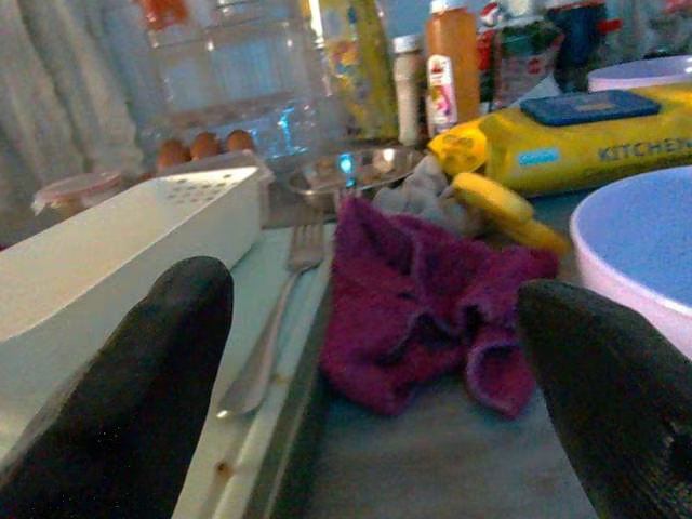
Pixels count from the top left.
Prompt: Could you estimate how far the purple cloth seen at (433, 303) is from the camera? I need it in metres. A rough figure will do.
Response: It's 0.20 metres away.

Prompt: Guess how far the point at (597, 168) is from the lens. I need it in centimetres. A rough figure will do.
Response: I'd say 30 centimetres.

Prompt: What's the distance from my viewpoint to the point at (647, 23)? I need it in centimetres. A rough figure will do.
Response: 53 centimetres, roughly.

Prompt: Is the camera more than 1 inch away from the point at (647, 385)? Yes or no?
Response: yes

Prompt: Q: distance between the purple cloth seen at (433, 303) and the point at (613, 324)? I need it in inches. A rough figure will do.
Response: Somewhere around 5 inches.

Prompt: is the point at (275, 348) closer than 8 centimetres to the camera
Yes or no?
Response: no

